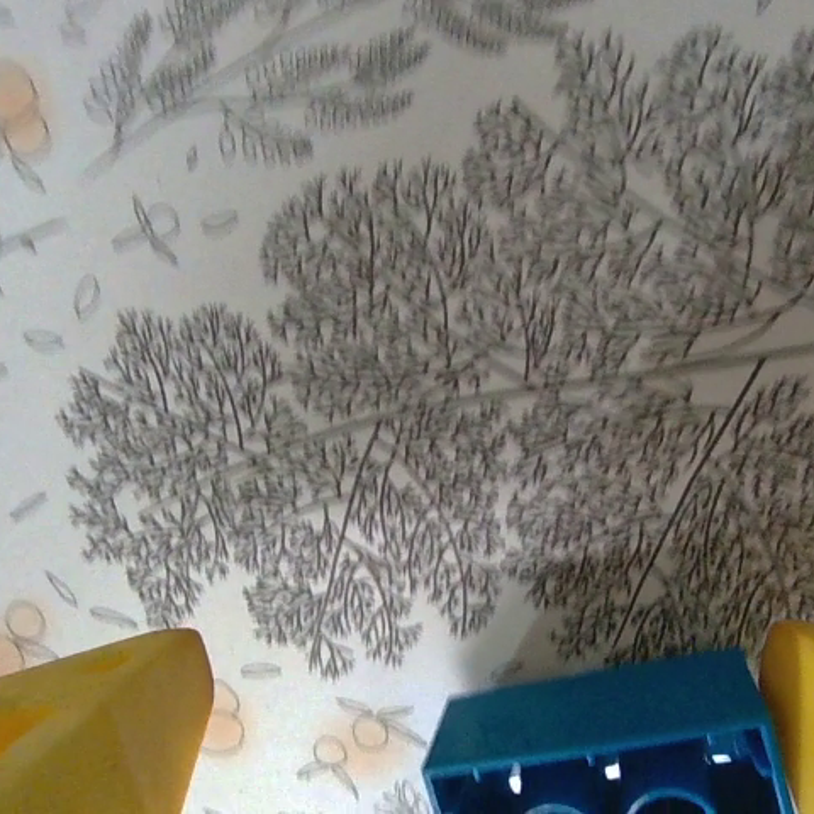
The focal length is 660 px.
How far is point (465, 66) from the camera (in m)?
0.103
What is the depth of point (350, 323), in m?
0.111
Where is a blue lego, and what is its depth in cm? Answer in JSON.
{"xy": [670, 733], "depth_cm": 8.6}
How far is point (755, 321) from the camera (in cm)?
10.0
